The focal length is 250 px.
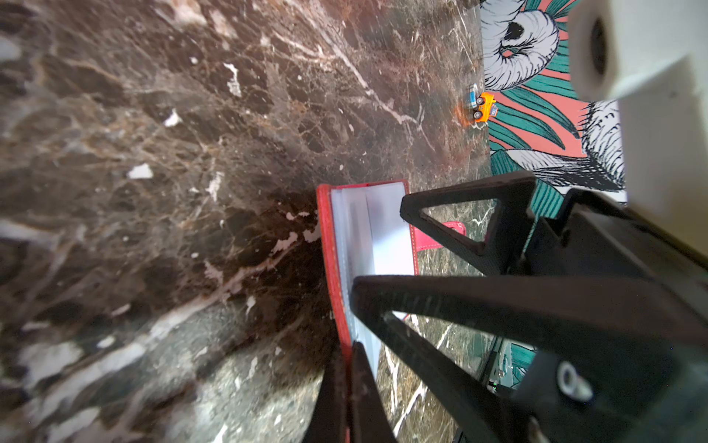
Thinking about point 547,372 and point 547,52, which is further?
point 547,52

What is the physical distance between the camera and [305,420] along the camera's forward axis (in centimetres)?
12.6

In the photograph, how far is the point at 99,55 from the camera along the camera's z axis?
73 mm

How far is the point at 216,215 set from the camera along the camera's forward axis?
0.097 meters

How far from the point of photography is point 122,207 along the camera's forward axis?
0.076 meters

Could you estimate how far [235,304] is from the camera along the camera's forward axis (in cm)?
10.1

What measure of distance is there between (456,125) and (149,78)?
372mm

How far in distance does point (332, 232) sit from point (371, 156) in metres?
0.109

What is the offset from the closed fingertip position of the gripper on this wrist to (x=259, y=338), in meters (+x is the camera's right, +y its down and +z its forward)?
(-0.039, 0.000, 0.013)

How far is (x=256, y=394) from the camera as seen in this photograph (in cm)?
10.6

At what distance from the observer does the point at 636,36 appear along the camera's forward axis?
0.069m

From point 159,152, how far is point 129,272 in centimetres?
3.7

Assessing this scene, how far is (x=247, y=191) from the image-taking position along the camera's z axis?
0.107 meters

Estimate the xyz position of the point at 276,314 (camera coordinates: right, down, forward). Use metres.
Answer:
(-0.033, 0.043, 0.115)

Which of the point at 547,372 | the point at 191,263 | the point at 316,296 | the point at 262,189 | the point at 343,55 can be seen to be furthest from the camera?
the point at 343,55

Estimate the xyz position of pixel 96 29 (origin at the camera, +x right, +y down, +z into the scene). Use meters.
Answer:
(-0.074, -0.051, 0.073)

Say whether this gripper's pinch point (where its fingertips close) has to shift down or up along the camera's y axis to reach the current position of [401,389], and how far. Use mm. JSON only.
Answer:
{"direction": "down", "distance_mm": 82}

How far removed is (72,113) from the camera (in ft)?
0.225

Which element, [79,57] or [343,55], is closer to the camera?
[79,57]

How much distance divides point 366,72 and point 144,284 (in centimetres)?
17.8

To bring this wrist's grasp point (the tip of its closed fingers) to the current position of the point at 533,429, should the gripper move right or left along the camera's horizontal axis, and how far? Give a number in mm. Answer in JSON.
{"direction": "right", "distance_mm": 52}

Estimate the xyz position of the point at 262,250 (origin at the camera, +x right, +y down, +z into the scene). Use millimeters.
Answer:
(-38, 15, 112)

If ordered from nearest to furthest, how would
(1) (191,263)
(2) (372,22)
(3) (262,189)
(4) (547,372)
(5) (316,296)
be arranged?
(4) (547,372) < (1) (191,263) < (3) (262,189) < (5) (316,296) < (2) (372,22)

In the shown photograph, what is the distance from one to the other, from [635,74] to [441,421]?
31.1 cm

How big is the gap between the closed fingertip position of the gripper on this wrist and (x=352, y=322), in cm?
1.2

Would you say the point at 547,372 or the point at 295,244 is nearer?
the point at 547,372
